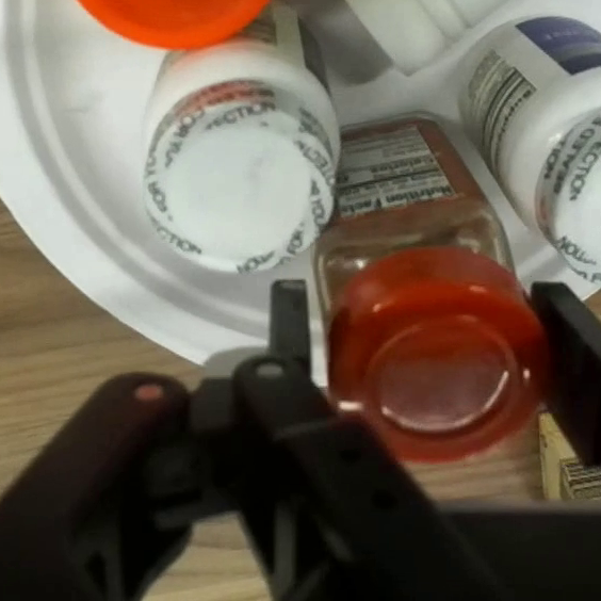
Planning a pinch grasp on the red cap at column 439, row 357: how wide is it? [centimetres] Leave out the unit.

4.2

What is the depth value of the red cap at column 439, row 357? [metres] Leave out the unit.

0.146

